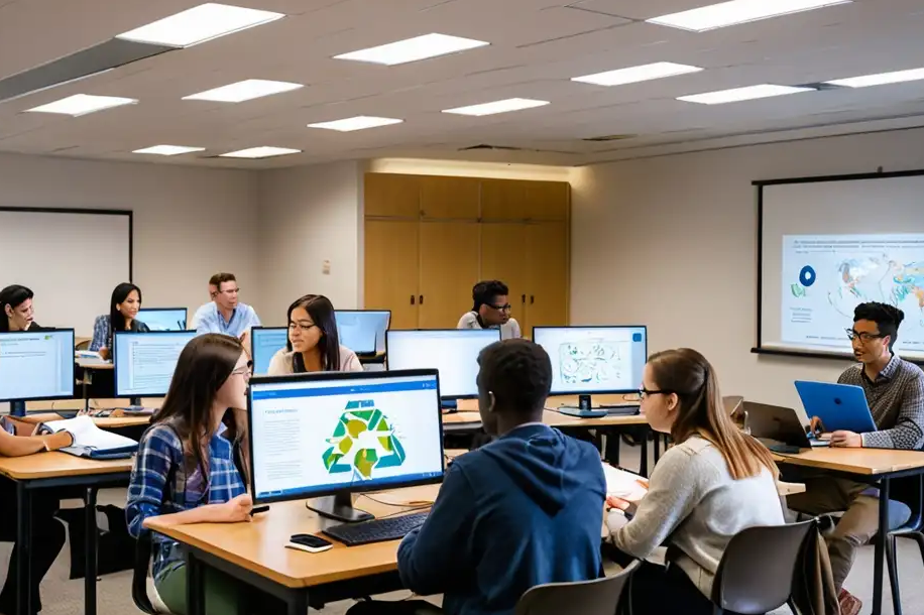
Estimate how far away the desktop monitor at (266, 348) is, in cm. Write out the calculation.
Opposite edges: (263, 326), (263, 375)
Physical span ≈ 29.6 cm
Span in pixels = 375 - 326 = 49 px
Focal length ≈ 1060 px
Distance = focal length × physical span / span in pixels = 1060 × 29.6 / 49 = 640.3 cm
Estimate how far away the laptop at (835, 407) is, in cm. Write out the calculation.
Opposite edges: (794, 381), (876, 429)
Physical span ≈ 41.3 cm
Span in pixels = √((876 - 794)² + (429 - 381)²) = 95 px
Distance = focal length × physical span / span in pixels = 1060 × 41.3 / 95 = 460.8 cm
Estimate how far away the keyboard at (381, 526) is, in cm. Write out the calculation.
Opposite edges: (322, 533), (428, 515)
Physical span ≈ 29.5 cm
Span in pixels = √((428 - 322)² + (533 - 515)²) = 108 px
Distance = focal length × physical span / span in pixels = 1060 × 29.5 / 108 = 289.5 cm
